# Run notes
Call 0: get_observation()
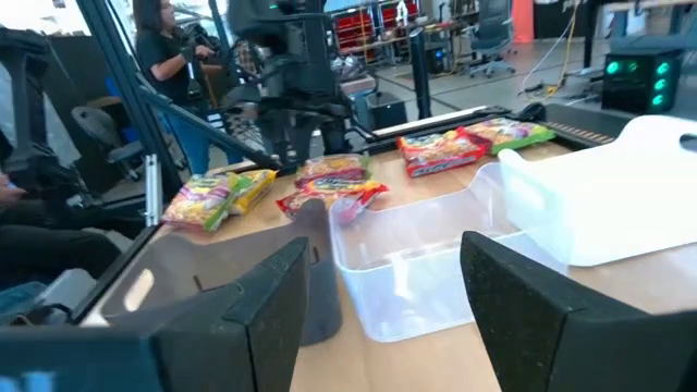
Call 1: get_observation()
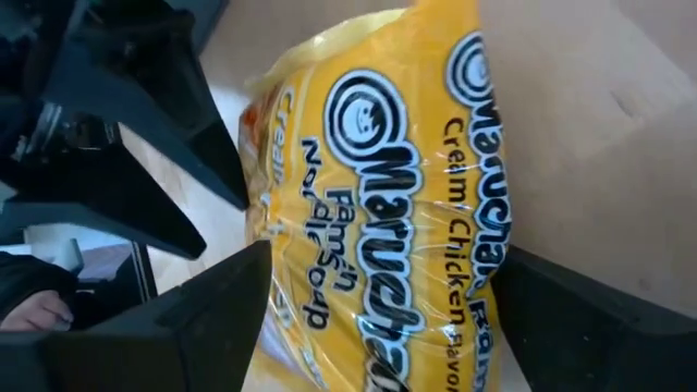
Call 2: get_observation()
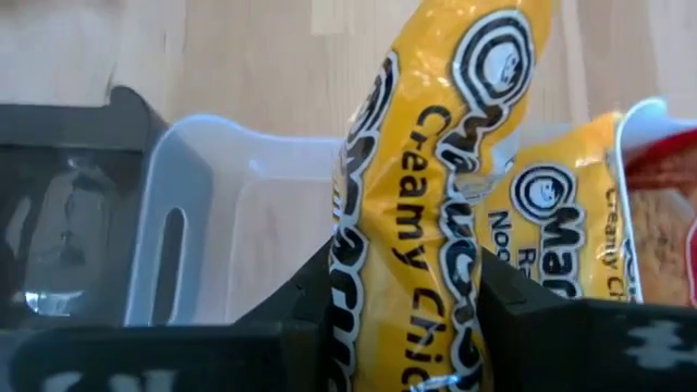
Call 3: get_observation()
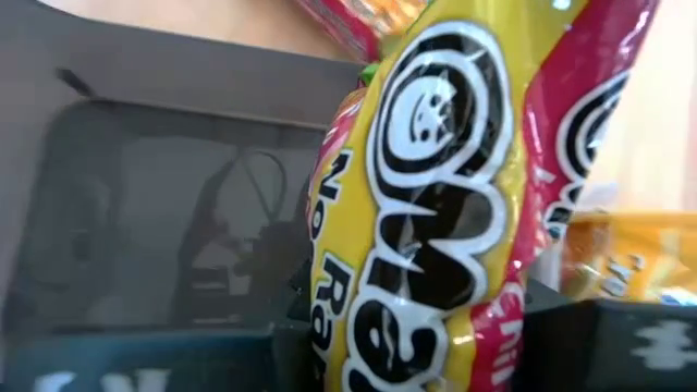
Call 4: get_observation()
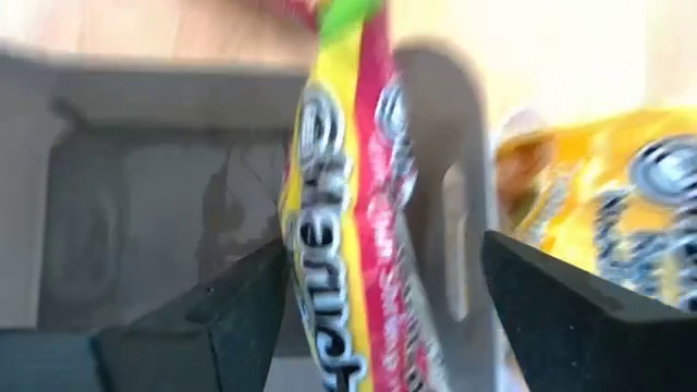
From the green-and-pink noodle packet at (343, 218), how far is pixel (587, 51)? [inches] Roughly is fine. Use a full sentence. Between the green-and-pink noodle packet at (343, 218) and pixel (587, 51), the distance is 8 inches.
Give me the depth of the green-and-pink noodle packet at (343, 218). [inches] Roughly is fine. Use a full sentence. From the look of it, the green-and-pink noodle packet at (343, 218) is 3 inches from the camera.
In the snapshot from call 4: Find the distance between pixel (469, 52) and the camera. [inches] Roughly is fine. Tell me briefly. The camera's distance to pixel (469, 52) comes out to 8 inches.
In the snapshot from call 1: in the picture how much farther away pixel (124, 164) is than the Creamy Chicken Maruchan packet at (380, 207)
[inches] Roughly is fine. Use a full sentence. From the camera, pixel (124, 164) is more distant than the Creamy Chicken Maruchan packet at (380, 207) by 3 inches.
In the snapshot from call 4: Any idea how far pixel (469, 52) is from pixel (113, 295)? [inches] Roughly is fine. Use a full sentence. In the real scene, pixel (469, 52) and pixel (113, 295) are separated by 9 inches, point to point.
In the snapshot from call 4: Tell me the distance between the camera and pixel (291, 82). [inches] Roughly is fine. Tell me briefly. The camera is separated from pixel (291, 82) by 7 inches.
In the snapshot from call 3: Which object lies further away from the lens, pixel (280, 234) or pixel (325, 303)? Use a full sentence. Of pixel (280, 234) and pixel (325, 303), the one farther from the camera is pixel (280, 234).
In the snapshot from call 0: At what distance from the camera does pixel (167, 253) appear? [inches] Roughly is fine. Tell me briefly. The depth at pixel (167, 253) is 15 inches.
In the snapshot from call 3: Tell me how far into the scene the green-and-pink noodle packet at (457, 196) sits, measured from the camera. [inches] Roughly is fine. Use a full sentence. The estimated depth of the green-and-pink noodle packet at (457, 196) from the camera is 2 inches.
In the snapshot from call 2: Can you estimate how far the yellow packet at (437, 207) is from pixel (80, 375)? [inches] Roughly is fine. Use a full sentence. From pixel (80, 375) to the yellow packet at (437, 207) it is 2 inches.
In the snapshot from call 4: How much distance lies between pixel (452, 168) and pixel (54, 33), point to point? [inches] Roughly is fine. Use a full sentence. Taking depth into account, pixel (452, 168) and pixel (54, 33) are 8 inches apart.
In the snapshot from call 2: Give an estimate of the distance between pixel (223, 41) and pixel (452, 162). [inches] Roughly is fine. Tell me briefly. Going straight from pixel (223, 41) to pixel (452, 162) covers 9 inches.
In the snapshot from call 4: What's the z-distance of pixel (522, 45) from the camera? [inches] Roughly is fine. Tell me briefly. The camera sees pixel (522, 45) at a depth of 8 inches.
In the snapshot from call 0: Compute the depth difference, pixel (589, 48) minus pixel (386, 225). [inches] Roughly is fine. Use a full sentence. The additional distance from the camera to pixel (589, 48), beyond pixel (386, 225), is 146 inches.
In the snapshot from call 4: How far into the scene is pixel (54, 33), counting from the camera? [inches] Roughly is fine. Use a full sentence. The estimated depth of pixel (54, 33) from the camera is 7 inches.
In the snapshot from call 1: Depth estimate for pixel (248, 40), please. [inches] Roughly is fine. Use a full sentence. The estimated depth of pixel (248, 40) from the camera is 8 inches.
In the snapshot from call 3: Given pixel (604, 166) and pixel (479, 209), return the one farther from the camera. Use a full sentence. As for pixel (604, 166) and pixel (479, 209), the farther away is pixel (604, 166).
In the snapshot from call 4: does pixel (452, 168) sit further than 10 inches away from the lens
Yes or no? No
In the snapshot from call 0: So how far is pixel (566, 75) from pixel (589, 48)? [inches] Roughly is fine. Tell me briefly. The distance separating pixel (566, 75) and pixel (589, 48) is roughly 17 inches.
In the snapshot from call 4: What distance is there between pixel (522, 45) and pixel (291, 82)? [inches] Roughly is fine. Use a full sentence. The direct distance between pixel (522, 45) and pixel (291, 82) works out to 5 inches.
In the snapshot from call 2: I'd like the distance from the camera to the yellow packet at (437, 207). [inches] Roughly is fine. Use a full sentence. The distance between the lens and the yellow packet at (437, 207) is 3 inches.
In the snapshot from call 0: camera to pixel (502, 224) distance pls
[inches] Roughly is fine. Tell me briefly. From the lens, pixel (502, 224) is about 16 inches away.
